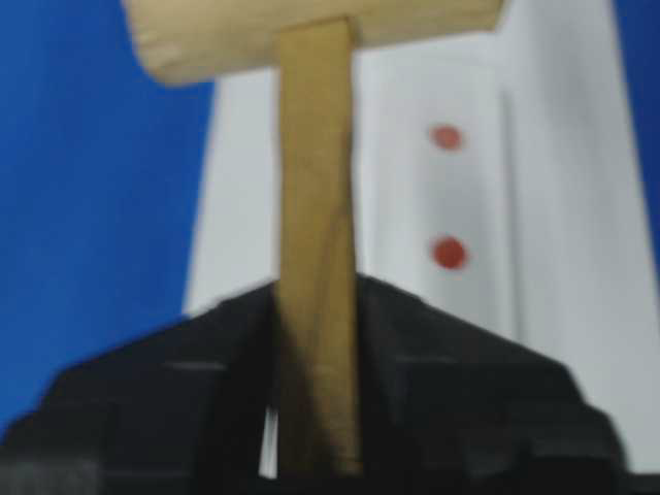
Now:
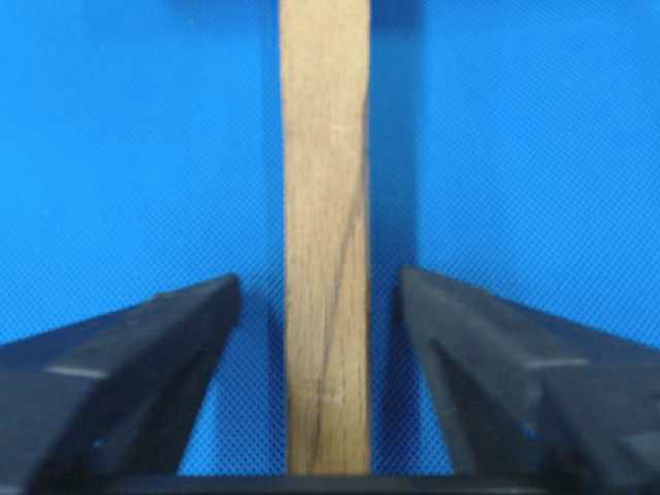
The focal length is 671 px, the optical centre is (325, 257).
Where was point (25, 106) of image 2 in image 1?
out of view
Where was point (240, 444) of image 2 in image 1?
out of view
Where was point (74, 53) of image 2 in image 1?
out of view
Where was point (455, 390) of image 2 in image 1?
on the gripper
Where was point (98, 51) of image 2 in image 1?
out of view
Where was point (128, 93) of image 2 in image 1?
out of view
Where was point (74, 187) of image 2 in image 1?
out of view
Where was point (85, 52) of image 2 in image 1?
out of view
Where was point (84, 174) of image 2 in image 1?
out of view
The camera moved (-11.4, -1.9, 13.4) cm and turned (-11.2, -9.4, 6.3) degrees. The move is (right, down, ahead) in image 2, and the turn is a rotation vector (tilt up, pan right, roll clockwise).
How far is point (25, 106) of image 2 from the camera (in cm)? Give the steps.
In image 1: out of view, so can't triangulate
Depth by eye ≈ 16.9 cm
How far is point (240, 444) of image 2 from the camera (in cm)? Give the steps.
In image 1: out of view, so can't triangulate
Depth by eye ≈ 14.6 cm
